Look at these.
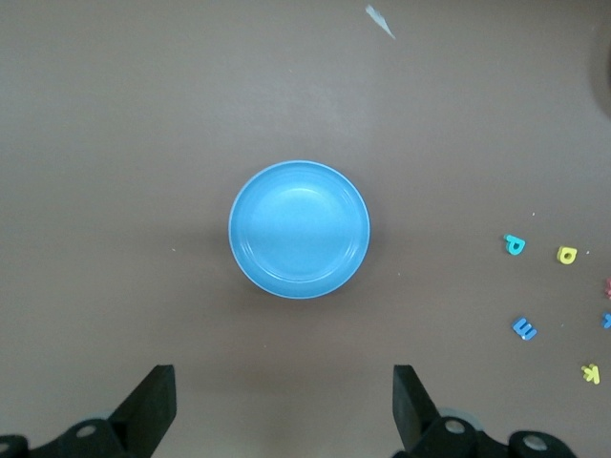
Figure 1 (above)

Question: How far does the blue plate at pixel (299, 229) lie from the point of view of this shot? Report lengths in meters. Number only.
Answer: 0.538

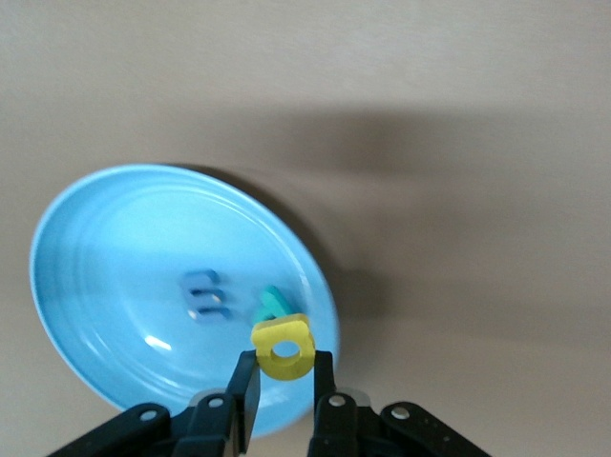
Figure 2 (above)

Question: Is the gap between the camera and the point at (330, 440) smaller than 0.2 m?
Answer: Yes

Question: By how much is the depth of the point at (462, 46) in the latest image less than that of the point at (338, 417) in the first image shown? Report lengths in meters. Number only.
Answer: 0.434

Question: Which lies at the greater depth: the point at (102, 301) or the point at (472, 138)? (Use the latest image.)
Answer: point at (102, 301)

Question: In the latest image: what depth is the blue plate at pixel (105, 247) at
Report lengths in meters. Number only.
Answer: 0.239

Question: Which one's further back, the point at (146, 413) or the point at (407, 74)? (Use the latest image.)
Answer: point at (407, 74)

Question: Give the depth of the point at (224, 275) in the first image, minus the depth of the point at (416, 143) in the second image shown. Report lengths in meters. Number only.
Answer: 0.362

